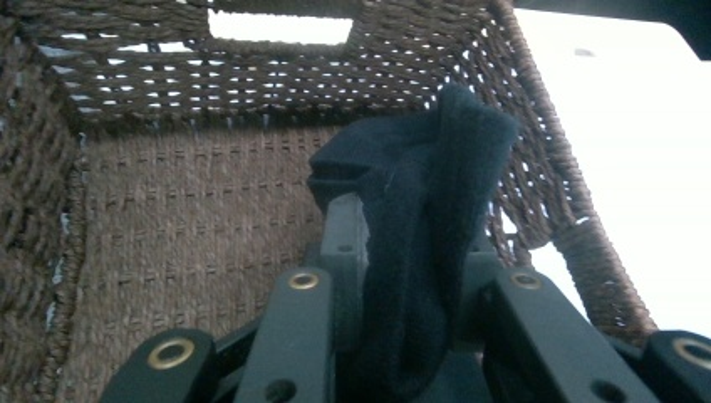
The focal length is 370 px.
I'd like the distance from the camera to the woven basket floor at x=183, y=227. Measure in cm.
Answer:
22.4 centimeters.
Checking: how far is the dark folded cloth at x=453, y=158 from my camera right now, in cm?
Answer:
8.2 centimeters.
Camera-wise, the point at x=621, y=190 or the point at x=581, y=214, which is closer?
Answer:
The point at x=581, y=214.
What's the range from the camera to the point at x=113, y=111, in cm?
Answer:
23.0 centimeters.
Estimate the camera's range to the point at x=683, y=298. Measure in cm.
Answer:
33.3 centimeters.
